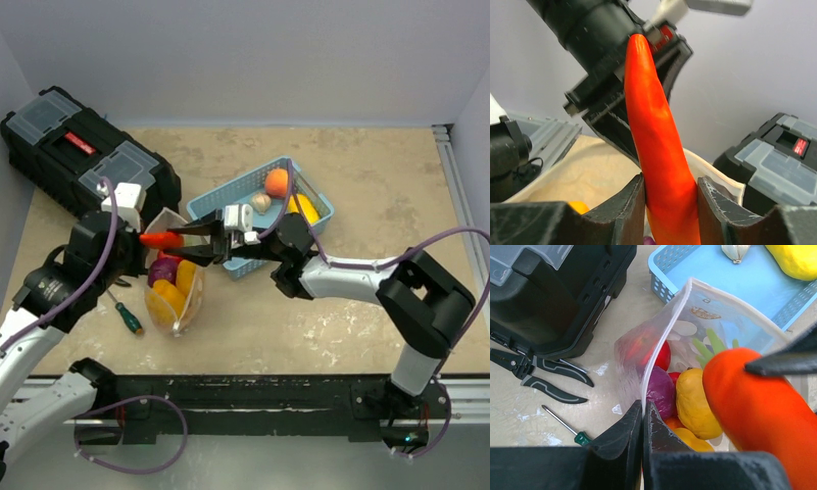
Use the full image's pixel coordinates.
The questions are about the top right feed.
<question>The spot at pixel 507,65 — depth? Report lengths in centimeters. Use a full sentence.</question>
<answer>From the viewpoint of this photo, the spot at pixel 507,65 is 59.4 centimeters away.</answer>
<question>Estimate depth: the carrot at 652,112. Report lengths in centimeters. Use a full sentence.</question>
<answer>The z-distance from the camera to the carrot at 652,112 is 11.7 centimeters.</answer>
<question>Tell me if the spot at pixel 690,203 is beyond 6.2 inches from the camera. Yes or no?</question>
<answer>No</answer>
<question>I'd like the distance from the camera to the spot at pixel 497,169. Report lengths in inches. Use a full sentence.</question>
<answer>The distance from the camera to the spot at pixel 497,169 is 12.7 inches.</answer>
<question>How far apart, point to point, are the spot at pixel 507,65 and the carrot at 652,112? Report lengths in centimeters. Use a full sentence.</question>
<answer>The distance from the spot at pixel 507,65 to the carrot at 652,112 is 61.6 centimeters.</answer>
